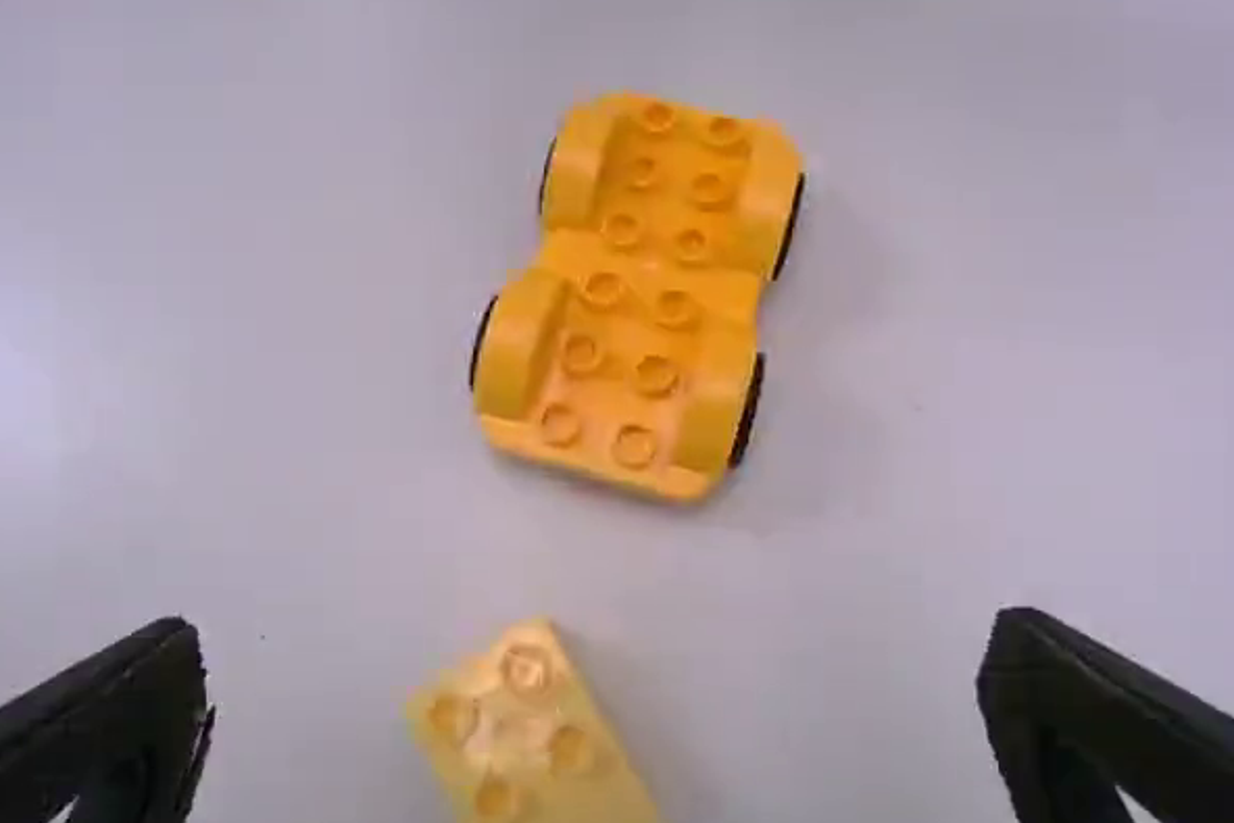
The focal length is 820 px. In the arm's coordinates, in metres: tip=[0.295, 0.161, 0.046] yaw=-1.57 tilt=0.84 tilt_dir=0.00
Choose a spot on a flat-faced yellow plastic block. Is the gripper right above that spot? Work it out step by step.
Flat-faced yellow plastic block: at (532, 767)
Spot straight below the gripper: (601, 678)
Error right in the image ~ -0.014 m
Error up in the image ~ -0.016 m
Image right, in the arm's axes = (cos(yaw), sin(yaw)) = (cos(-1.57), sin(-1.57)) = (0.001, -1.000)
Image up, in the arm's axes = (-sin(yaw), cos(yaw)) = (1.000, 0.001)
Move = error right * image right + error up * image up = -0.014 * (0.001, -1.000) + (-0.016) * (1.000, 0.001) = (-0.016, 0.014) m
Goal = tip + move = (0.295, 0.161) + (-0.016, 0.014) = (0.279, 0.175) m
Length of the move = sqrt((-0.016)**2 + 0.014**2) = 0.021 m
Lined up (within 0.02 m)? 0.021 >= 0.02, so no
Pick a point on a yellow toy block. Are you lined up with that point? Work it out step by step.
Yellow toy block: at (615, 363)
Spot straight below the gripper: (601, 678)
Error right in the image ~ 0.003 m
Error up in the image ~ 0.064 m
Image right, in the arm's axes = (cos(yaw), sin(yaw)) = (cos(-1.57), sin(-1.57)) = (0.001, -1.000)
Image up, in the arm's axes = (-sin(yaw), cos(yaw)) = (1.000, 0.001)
Move = error right * image right + error up * image up = 0.003 * (0.001, -1.000) + 0.064 * (1.000, 0.001) = (0.064, -0.003) m
Goal = tip + move = (0.295, 0.161) + (0.064, -0.003) = (0.359, 0.158) m
Length of the move = sqrt(0.064**2 + (-0.003)**2) = 0.064 m
Lined up (within 0.02 m)? 0.064 >= 0.02, so no
